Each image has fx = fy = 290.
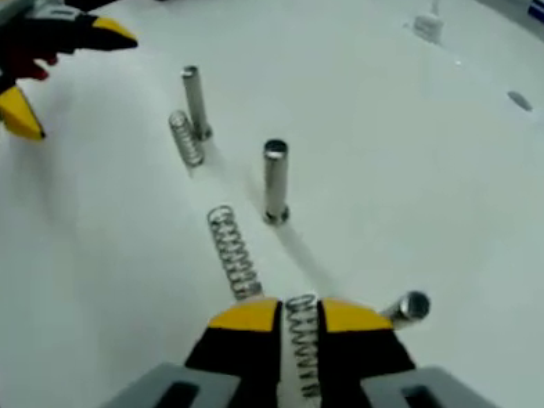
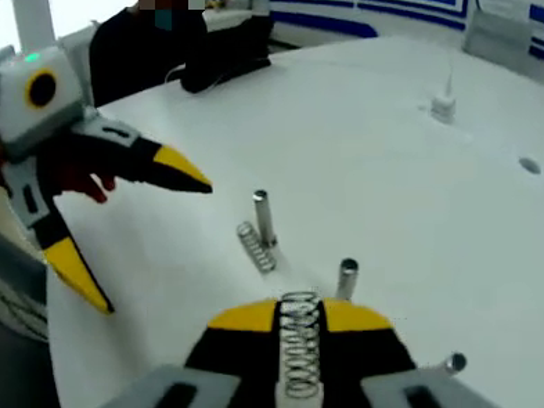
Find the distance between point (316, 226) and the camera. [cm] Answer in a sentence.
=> Its depth is about 27.5 cm.
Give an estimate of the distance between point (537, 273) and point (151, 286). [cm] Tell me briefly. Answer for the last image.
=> About 35.7 cm.
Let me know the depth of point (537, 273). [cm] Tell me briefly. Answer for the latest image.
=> Somewhere near 18.4 cm.
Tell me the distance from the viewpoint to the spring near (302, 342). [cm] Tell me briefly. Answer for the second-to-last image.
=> Roughly 13.6 cm from the viewpoint.
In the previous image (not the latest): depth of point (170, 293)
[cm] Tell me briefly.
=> About 15.0 cm.
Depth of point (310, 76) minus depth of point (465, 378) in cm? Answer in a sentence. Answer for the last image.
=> It's 43.8 cm deeper.
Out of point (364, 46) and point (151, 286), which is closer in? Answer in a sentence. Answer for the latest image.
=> Point (151, 286) is closer.
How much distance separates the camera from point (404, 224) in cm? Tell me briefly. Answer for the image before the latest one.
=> 17.1 cm, roughly.
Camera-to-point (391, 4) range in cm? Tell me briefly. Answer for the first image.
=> 41.9 cm.
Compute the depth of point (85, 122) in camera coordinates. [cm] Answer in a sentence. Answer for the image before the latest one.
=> It's 23.0 cm away.
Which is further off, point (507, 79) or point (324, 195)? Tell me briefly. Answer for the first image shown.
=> Point (507, 79), I'd say.
